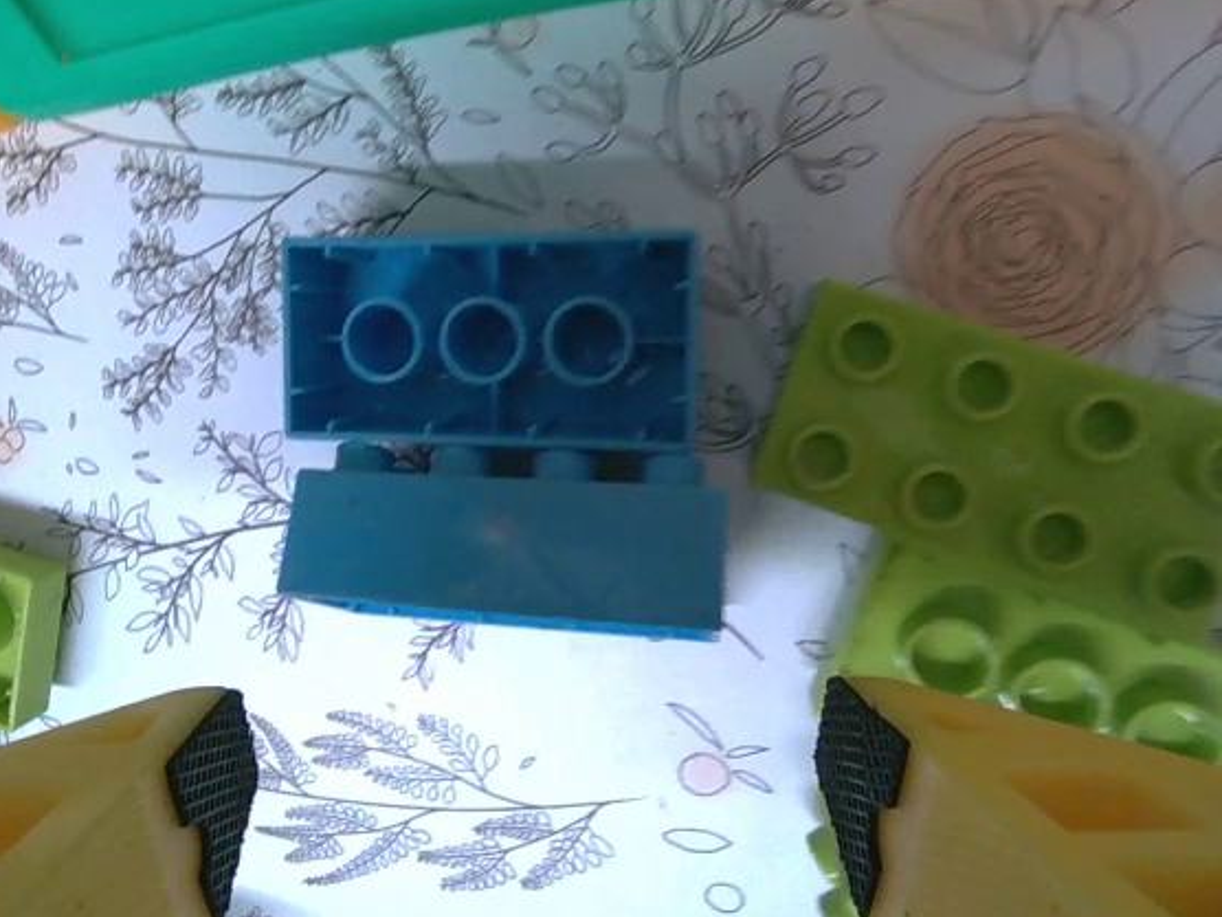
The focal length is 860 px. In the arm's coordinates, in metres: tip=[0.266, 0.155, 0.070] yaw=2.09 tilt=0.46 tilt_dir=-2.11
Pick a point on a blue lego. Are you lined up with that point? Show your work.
Blue lego: at (554, 339)
Spot straight below the gripper: (577, 643)
Gap right in the image ~ -0.005 m
Gap up in the image ~ 0.043 m
Image right, in the arm's axes = (cos(yaw), sin(yaw)) = (cos(2.09), sin(2.09)) = (-0.496, 0.868)
Image up, in the arm's axes = (-sin(yaw), cos(yaw)) = (-0.868, -0.496)
Move = gap right * image right + gap up * image up = -0.005 * (-0.496, 0.868) + 0.043 * (-0.868, -0.496) = (-0.035, -0.026) m
Target = tip + move = (0.266, 0.155) + (-0.035, -0.026) = (0.231, 0.129) m
Distance to move = sqrt((-0.035)**2 + (-0.026)**2) = 0.044 m
Lined up (within 0.02 m)? 0.044 >= 0.02, so no
